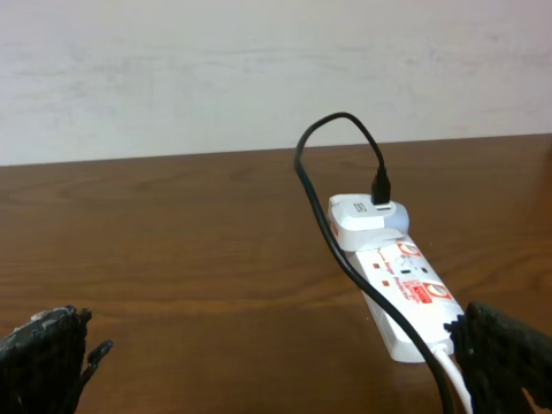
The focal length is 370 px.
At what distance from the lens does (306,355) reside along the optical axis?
11.11 inches

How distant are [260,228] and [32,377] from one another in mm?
352

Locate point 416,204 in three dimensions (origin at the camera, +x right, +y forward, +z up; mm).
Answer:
(174, 466, 4)

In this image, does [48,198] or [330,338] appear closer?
[330,338]

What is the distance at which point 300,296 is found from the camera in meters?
0.336

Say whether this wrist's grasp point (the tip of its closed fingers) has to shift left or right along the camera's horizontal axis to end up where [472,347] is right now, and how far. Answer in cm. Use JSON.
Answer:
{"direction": "right", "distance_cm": 4.7}

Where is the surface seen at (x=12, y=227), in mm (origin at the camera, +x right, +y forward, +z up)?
(-317, 434, -24)

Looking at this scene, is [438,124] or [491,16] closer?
[491,16]

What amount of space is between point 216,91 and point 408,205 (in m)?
0.321

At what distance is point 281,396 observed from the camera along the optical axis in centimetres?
25.6

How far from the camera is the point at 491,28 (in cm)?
56.6

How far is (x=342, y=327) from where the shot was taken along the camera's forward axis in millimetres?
305

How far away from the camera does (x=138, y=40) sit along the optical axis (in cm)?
51.3

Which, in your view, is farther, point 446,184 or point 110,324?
point 446,184

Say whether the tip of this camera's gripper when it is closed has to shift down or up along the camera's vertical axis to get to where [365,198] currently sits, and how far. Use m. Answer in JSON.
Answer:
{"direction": "up", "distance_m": 0.043}

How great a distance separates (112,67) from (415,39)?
0.448m

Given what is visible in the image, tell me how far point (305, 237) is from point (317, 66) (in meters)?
0.289

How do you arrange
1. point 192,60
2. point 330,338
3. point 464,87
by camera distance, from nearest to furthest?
point 330,338 < point 192,60 < point 464,87

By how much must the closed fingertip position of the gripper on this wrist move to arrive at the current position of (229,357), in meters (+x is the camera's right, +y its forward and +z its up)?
(-0.032, 0.187, -0.080)

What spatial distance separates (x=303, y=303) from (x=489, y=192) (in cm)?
31.6

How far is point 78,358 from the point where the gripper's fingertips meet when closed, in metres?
0.046

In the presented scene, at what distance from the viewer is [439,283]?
0.316 metres

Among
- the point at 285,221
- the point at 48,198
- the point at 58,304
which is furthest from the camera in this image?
the point at 48,198

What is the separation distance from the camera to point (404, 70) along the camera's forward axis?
0.582m

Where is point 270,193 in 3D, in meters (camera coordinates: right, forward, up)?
(-0.007, 0.492, 0.017)

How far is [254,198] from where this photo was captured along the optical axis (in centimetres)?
48.4

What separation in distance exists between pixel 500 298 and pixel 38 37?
63.0 centimetres
